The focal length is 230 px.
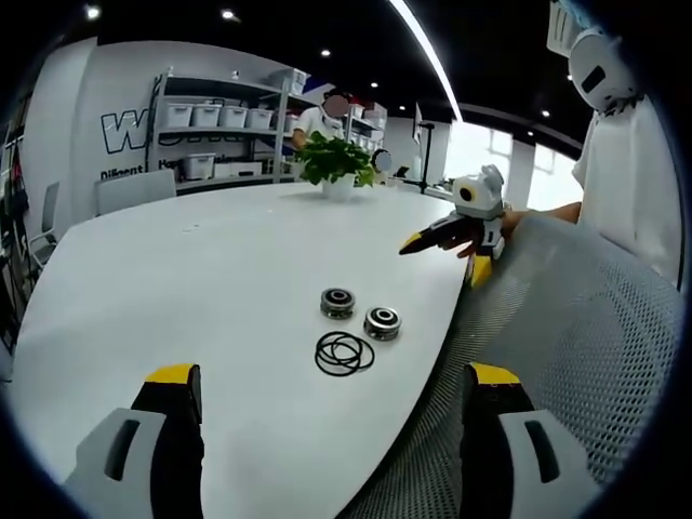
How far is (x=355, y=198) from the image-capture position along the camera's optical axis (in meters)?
1.081

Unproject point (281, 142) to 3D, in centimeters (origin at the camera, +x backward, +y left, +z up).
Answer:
(-223.7, 68.6, 135.1)

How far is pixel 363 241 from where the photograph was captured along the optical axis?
1.717ft

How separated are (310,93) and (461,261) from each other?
3622mm

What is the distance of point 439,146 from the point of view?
4.400 m

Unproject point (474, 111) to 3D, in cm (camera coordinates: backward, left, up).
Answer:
(-357.9, -284.2, 330.2)

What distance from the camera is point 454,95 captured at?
3.142m

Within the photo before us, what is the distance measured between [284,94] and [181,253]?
2.504m

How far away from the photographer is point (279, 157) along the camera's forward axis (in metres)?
2.335

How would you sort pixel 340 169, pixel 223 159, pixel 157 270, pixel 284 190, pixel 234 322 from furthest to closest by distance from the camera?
pixel 223 159, pixel 284 190, pixel 340 169, pixel 157 270, pixel 234 322

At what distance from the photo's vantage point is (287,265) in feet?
1.242

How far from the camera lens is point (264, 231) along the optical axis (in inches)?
20.56

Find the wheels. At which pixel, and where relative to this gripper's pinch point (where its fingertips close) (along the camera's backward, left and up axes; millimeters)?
(337, 304), offset (-148, 10, 11)

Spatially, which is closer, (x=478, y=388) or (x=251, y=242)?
(x=478, y=388)

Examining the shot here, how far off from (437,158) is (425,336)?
17.490ft

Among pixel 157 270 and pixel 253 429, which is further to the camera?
pixel 157 270

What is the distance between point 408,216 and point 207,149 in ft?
8.039

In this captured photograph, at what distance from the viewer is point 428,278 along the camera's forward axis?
39.0 centimetres
